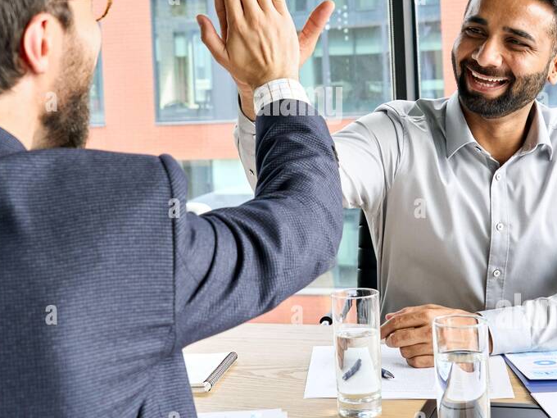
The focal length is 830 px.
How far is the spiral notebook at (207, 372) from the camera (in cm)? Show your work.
Endpoints: (184, 358), (237, 358)
Physical size: about 9.9 cm
Size in the image = 237 - 184 = 53 px
Depth = focal length * physical size / size in the image = 830 * 9.9 / 53 = 155.0 cm
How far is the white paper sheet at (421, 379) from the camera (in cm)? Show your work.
Endpoints: (307, 371), (509, 371)
Physical size: about 34.8 cm
Size in the image = 509 - 307 = 202 px
Depth = focal length * physical size / size in the image = 830 * 34.8 / 202 = 143.0 cm
